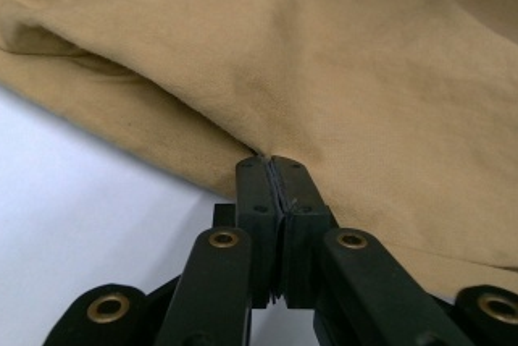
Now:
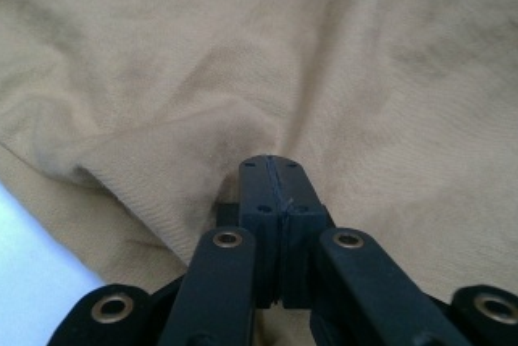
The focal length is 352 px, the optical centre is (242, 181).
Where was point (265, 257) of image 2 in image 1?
moved
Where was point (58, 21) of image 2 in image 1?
out of view
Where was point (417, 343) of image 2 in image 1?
on the gripper
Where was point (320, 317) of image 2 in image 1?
on the gripper
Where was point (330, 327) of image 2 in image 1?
on the gripper
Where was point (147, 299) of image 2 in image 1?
on the gripper
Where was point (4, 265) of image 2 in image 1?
out of view
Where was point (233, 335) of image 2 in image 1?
on the gripper
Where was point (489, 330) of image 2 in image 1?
on the gripper
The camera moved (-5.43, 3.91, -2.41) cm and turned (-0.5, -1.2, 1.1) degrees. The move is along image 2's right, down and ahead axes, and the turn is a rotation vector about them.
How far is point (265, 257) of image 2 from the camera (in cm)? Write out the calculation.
In image 1: it moved, so can't triangulate
Depth ≈ 8.2 cm
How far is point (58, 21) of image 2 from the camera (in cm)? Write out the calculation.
In image 1: out of view, so can't triangulate
Depth ≈ 12.7 cm
